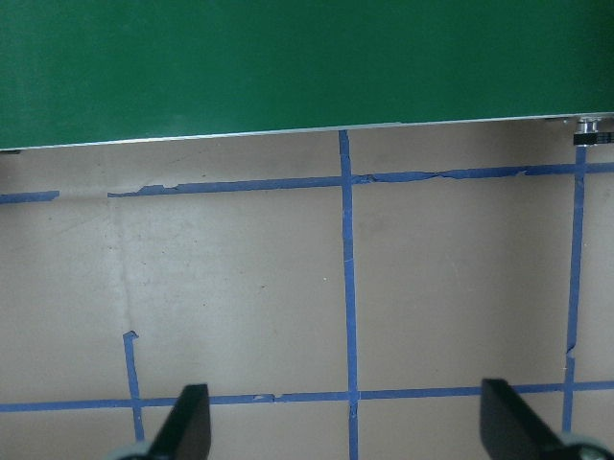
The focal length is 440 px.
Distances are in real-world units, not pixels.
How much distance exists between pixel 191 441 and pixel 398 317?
38.4 cm

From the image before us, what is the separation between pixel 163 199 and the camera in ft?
1.533

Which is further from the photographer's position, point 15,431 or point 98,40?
point 15,431

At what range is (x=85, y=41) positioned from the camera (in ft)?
1.227

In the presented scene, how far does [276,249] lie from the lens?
1.554ft

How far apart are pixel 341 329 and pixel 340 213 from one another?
128 millimetres

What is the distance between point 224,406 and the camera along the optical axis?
50.5 cm

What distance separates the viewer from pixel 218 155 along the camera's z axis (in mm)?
459

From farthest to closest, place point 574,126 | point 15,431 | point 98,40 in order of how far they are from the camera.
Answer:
1. point 15,431
2. point 574,126
3. point 98,40

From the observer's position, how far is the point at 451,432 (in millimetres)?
504

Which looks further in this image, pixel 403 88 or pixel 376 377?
pixel 376 377

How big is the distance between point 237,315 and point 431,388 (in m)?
0.231

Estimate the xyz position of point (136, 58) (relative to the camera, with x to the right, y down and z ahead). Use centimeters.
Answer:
(-14.8, -14.5, 37.5)

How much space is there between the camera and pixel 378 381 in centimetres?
49.6

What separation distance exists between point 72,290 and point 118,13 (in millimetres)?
291

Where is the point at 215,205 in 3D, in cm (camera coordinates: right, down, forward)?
(-10.1, -2.5, 46.7)

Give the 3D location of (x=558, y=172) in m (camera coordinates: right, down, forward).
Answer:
(0.255, -0.059, 0.455)

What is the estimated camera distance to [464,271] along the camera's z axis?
474 millimetres

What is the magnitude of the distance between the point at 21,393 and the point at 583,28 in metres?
0.678

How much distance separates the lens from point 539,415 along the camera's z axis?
499mm

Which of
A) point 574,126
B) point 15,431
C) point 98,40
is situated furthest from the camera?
point 15,431

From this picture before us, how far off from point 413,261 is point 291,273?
0.429 ft
